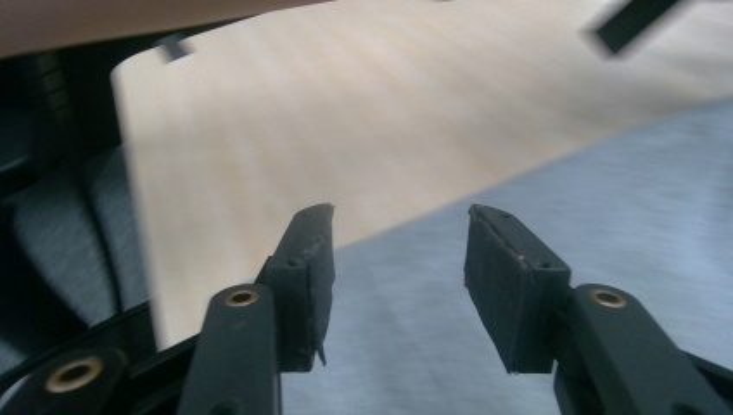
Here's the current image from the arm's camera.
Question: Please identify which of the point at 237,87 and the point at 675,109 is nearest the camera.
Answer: point at 675,109

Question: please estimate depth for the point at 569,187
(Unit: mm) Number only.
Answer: 196

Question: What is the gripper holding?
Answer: Nothing, it's empty.

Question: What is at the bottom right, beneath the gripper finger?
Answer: It is a light blue-grey cloth lying flat.

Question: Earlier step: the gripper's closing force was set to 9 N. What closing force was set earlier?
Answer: The closing force was set to 9 N.

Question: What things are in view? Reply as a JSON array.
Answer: ["black gripper fingers", "light wooden table", "blue-grey cloth", "dark strip", "black cable", "grey carpet"]

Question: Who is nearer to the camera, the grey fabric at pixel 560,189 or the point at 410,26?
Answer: grey fabric at pixel 560,189

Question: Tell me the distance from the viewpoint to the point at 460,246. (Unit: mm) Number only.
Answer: 183

